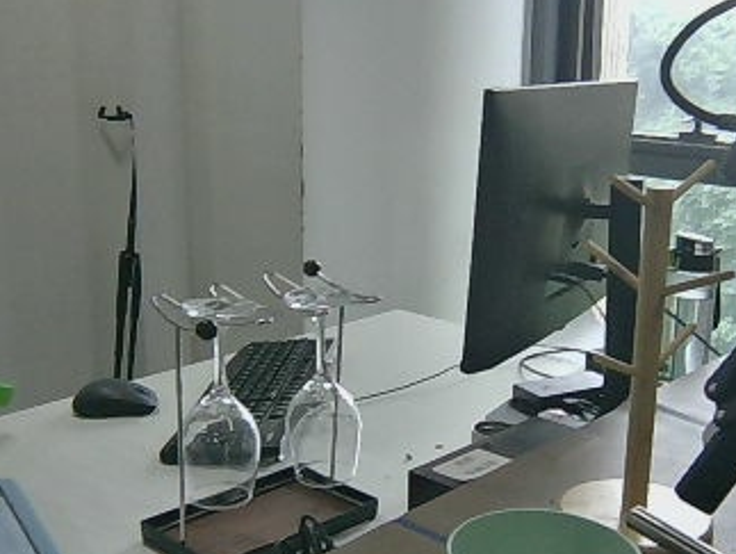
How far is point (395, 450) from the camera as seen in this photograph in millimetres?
1292

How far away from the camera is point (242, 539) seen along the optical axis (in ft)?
3.421

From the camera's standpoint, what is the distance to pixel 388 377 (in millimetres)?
1521

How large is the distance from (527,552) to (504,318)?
53.4 cm

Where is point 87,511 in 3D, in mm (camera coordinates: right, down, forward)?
(-290, 244, 1113)

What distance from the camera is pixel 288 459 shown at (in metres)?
1.197

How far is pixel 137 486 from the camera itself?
1.154m

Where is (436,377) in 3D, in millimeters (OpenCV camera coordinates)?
(97, 142, 1494)

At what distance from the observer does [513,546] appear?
0.769 meters

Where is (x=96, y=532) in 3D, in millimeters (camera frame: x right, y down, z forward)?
(-273, 258, 1082)

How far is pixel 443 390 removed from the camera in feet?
4.740

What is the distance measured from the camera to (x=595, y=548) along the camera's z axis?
75.4 centimetres

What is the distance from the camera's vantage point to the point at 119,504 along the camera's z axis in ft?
3.687

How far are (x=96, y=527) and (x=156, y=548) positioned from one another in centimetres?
7.2
